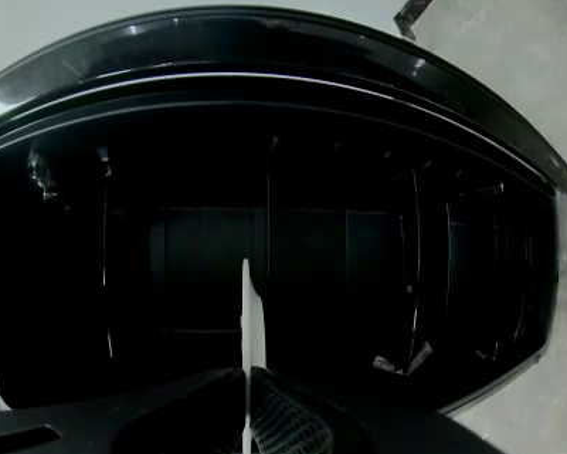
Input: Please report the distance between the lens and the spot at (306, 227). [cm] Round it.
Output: 50 centimetres
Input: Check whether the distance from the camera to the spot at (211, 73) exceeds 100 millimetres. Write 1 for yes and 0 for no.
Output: 1
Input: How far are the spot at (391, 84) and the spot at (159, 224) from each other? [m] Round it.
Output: 0.47 metres
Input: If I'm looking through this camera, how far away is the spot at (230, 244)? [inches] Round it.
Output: 18 inches
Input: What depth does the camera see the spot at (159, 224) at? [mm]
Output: 431 millimetres
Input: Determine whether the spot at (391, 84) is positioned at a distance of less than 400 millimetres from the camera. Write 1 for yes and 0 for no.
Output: 1
